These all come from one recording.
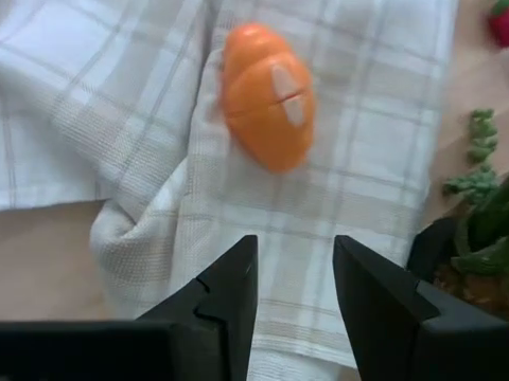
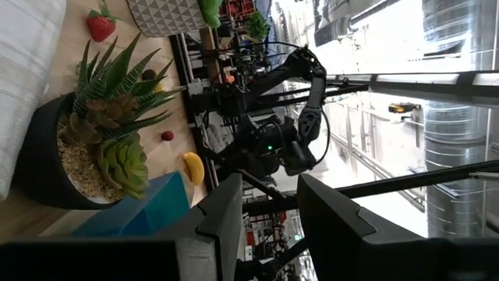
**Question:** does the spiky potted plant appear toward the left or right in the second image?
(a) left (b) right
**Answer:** (a)

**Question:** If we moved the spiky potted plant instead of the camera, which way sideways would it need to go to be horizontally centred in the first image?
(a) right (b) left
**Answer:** (b)

